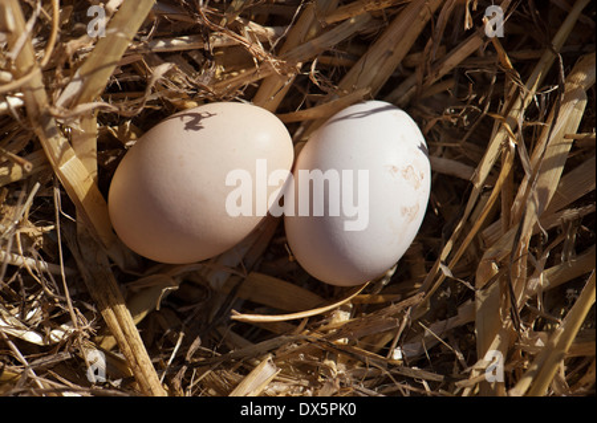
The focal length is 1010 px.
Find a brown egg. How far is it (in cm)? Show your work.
Location: (199, 182)
Opposite edges: (120, 236), (283, 125)
Apparent size = √((283 - 120)² + (236 - 125)²) = 197 px
Real size ≈ 5.7 cm
Distance from the camera = focal length · real size / apparent size = 1010 · 5.7 / 197 = 29.2 cm
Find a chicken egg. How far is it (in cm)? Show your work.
Location: (358, 194)
Opposite edges: (327, 281), (390, 105)
Apparent size = √((390 - 327)² + (281 - 105)²) = 187 px
Real size ≈ 5.5 cm
Distance from the camera = focal length · real size / apparent size = 1010 · 5.5 / 187 = 29.7 cm
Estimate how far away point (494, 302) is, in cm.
30.7
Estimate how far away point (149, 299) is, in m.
0.317
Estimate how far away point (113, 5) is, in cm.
29.1
